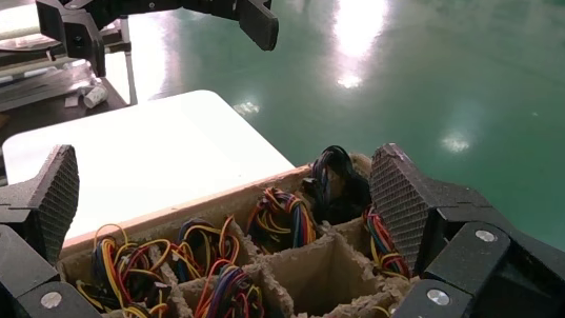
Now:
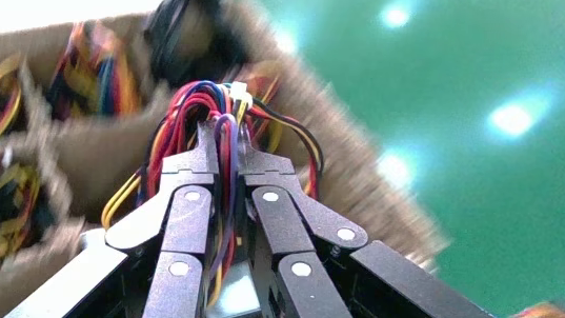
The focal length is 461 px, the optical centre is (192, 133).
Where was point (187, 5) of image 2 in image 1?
[326, 163]
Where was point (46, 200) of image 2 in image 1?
[274, 303]
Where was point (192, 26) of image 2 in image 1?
[333, 177]
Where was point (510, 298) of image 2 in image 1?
out of view
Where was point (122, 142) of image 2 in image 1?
[311, 260]
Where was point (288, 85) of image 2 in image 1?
hidden
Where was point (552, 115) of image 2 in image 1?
out of view
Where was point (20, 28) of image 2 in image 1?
[228, 195]
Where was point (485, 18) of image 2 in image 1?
[550, 127]
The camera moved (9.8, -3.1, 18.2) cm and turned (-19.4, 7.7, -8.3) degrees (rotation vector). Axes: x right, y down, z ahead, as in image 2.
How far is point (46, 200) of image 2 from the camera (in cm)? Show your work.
In image 1: (274, 303)
Lens distortion: small
Corrected for the turn = (274, 303) rotated by (19.4, -7.7, 8.3) degrees = (195, 144)
Parallax in x = 195 - 46 = 149 px
Pixels from centre = 195 - 192 = 3 px
Depth = (focal length * move right - pixels from centre * move ahead) / parallax = (461 * 9.8 - 3 * 18.2) / 149 = (4517.8 - 54.6) / 149 = 4463.2 / 149 = 30.0 cm
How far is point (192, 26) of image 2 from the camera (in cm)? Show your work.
In image 1: (333, 177)
Lens distortion: small
Corrected for the turn = (333, 177) rotated by (19.4, -7.7, 8.3) degrees = (273, 35)
Parallax in x = 273 - 192 = 81 px
Pixels from centre = 273 - 192 = 81 px
Depth = (focal length * move right - pixels from centre * move ahead) / parallax = (461 * 9.8 - 81 * 18.2) / 81 = (4517.8 - 1474.2) / 81 = 3043.6 / 81 = 37.6 cm
